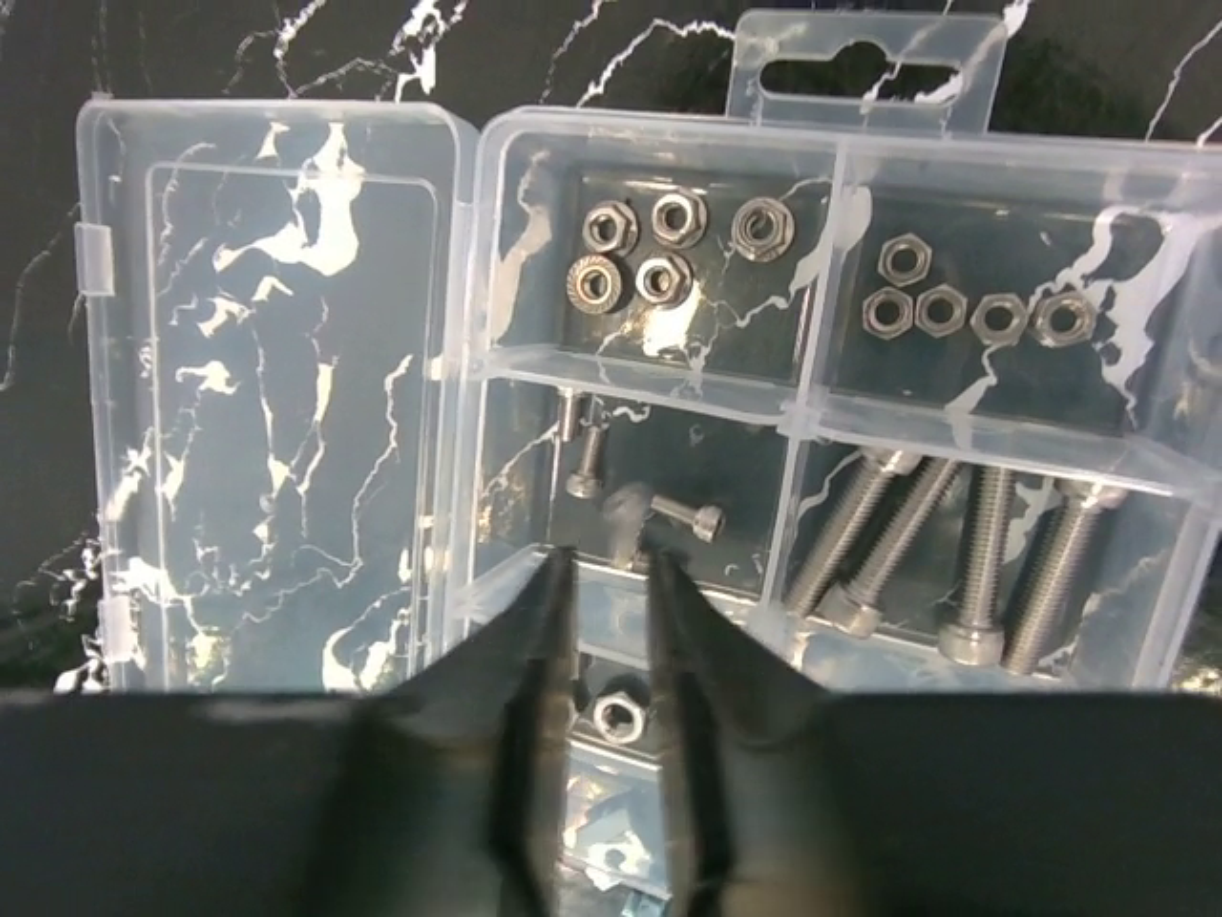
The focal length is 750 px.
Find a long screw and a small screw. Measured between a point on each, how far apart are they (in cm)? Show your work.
Long screw: at (1058, 558), depth ~ 15.0 cm
Small screw: at (707, 520), depth ~ 17.2 cm
Difference in the image plane ~ 6.9 cm
Depth difference = 17.2 - 15.0 = 2.2 cm
Total distance = sqrt(difference in the image plane**2 + depth difference**2) = sqrt(6.9**2 + 2.2**2) = 7.2 cm
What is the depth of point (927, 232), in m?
0.15
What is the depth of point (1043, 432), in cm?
14.6
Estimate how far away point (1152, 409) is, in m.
0.14
